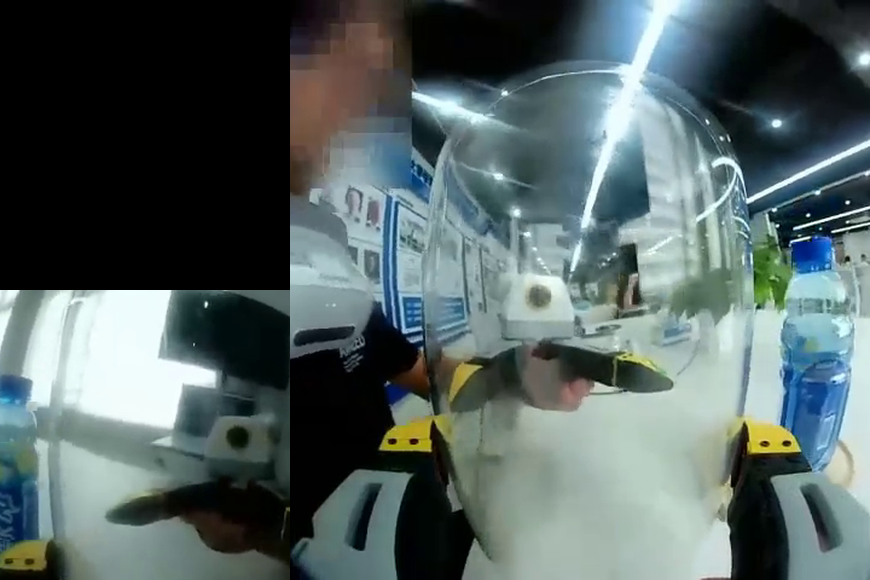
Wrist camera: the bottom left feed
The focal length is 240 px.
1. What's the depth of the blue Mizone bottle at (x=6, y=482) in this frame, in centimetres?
18.5 centimetres.
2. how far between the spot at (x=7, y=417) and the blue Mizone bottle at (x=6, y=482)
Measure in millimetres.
55 millimetres.
